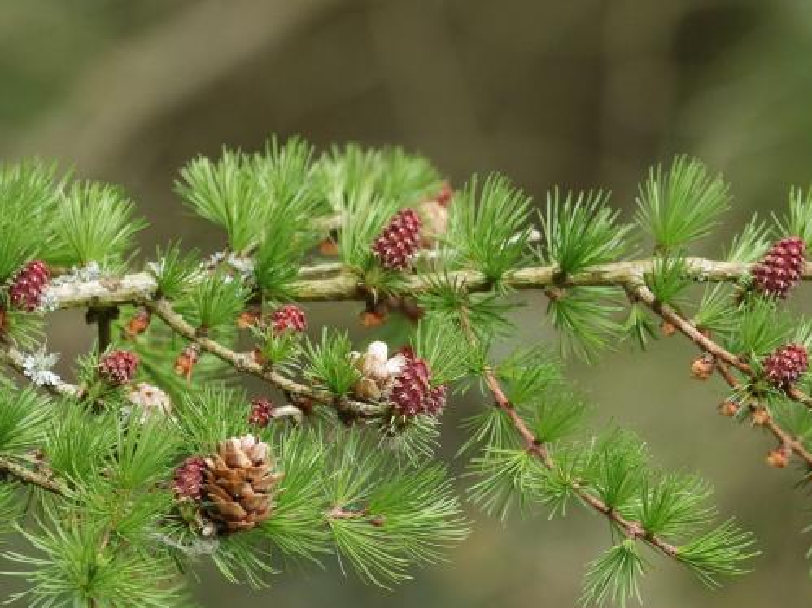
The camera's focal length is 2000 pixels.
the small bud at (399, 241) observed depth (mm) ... 494
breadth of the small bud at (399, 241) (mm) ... 10
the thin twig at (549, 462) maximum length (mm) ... 75
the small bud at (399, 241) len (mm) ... 15
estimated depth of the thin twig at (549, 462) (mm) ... 462
